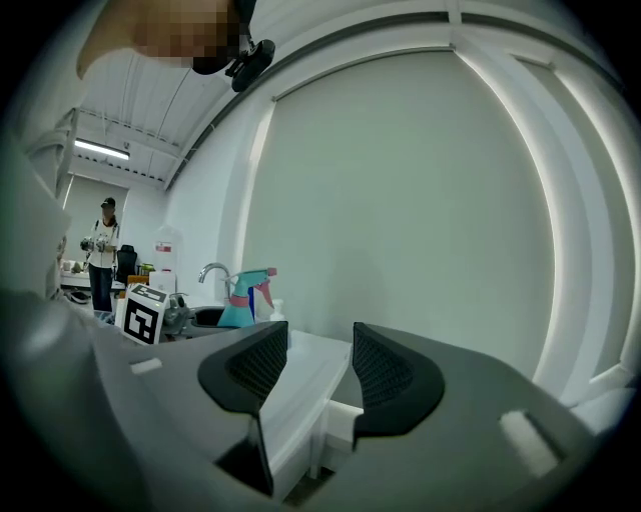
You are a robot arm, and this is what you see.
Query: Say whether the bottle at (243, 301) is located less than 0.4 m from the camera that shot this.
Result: yes
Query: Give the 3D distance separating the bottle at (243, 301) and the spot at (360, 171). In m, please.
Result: 0.617 m
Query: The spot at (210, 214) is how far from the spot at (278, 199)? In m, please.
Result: 0.507 m
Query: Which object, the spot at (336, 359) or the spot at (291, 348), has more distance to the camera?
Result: the spot at (291, 348)
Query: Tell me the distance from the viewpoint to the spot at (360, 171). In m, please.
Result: 0.576 m
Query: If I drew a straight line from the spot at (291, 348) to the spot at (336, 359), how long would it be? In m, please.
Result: 0.137 m
